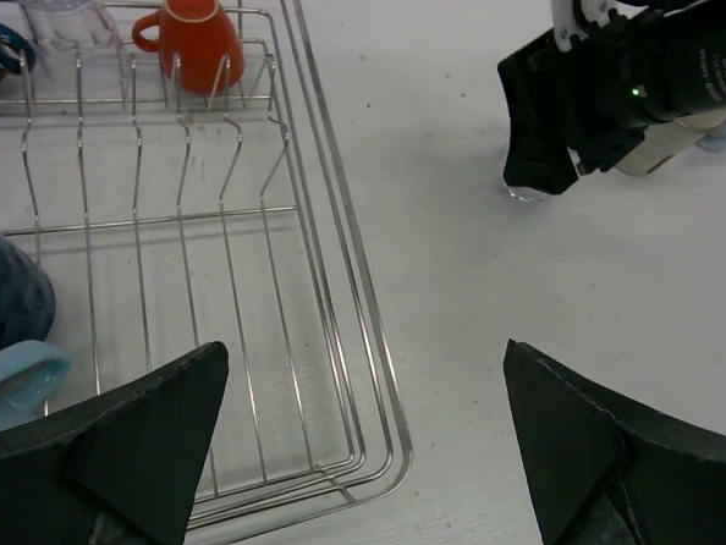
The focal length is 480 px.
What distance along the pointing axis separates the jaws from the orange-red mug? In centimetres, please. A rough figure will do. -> 29
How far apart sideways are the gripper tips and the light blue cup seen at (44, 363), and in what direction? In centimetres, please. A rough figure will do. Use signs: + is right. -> -18
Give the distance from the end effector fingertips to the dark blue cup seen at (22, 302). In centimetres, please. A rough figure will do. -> 22
